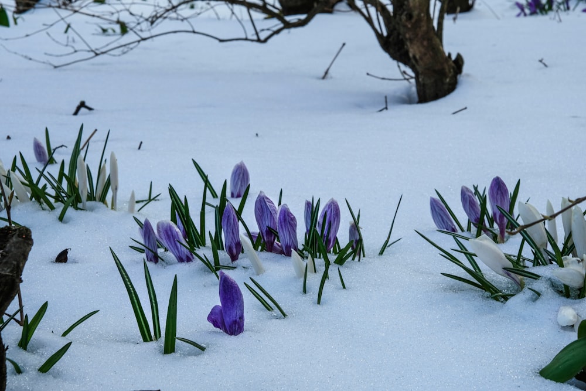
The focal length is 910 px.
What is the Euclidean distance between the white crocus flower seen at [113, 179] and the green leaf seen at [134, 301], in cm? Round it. 24 centimetres
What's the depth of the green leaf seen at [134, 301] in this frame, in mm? 540 millimetres
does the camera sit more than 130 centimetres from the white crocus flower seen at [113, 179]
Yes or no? No
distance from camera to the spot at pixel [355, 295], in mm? 611 millimetres
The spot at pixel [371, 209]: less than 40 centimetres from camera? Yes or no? No
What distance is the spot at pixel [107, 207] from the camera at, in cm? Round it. 78 centimetres
